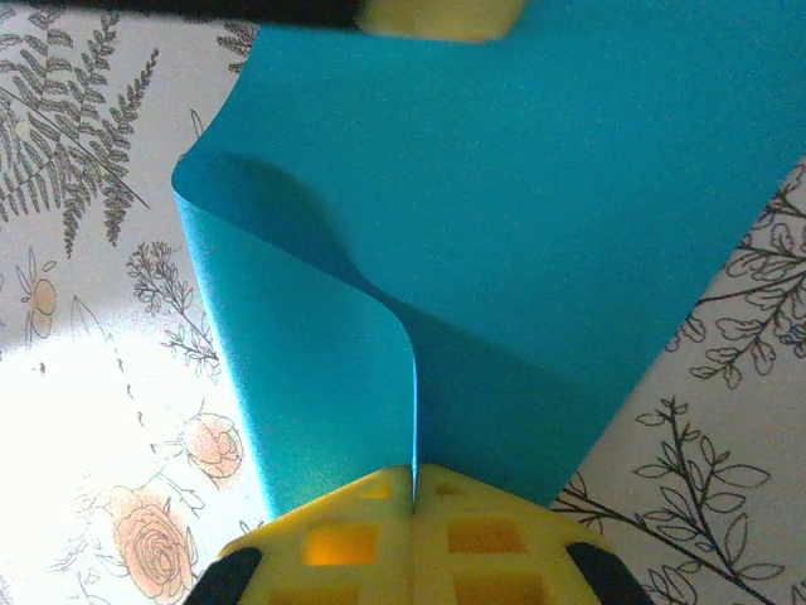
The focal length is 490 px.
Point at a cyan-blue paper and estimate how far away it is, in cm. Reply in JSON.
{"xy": [471, 232], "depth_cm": 8.5}
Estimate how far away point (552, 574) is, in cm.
5.7
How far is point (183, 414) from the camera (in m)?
0.12
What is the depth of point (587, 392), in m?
0.08
